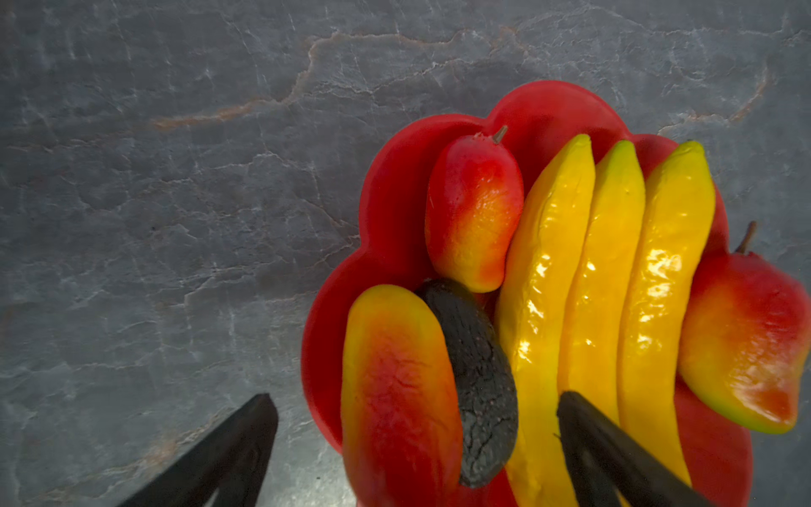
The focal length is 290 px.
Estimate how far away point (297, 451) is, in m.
0.161
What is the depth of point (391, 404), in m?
0.093
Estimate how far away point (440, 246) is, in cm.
14.3
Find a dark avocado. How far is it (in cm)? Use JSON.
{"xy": [478, 373], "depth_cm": 13.0}
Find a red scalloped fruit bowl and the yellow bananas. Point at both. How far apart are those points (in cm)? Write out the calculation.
Red scalloped fruit bowl: at (385, 197), depth: about 13.6 cm
Yellow bananas: at (605, 263), depth: about 14.8 cm
Offset in the image plane: about 11.7 cm
Depth offset = 14.8 - 13.6 = 1.2 cm
Straight-line distance = sqrt(offset in the image plane^2 + depth offset^2) = sqrt(11.7^2 + 1.2^2) = 11.8 cm
